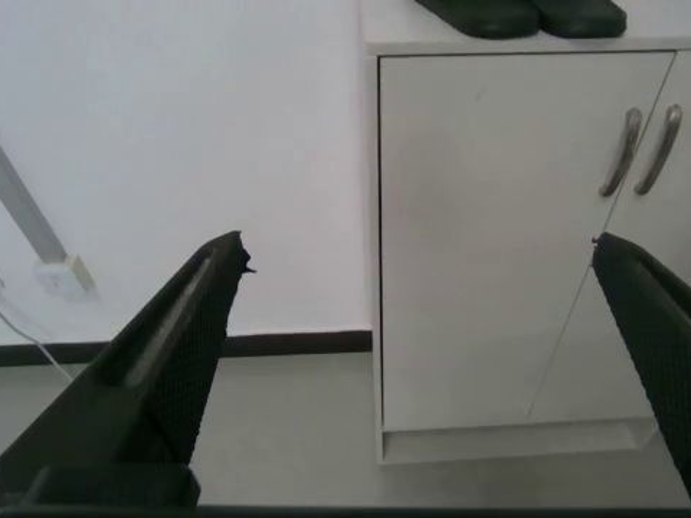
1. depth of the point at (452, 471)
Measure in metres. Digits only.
0.943
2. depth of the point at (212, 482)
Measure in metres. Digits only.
0.946
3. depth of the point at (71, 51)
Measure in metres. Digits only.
0.701
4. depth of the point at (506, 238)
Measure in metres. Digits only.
0.541
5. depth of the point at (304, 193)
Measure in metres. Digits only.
0.851
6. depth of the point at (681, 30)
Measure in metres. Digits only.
0.400
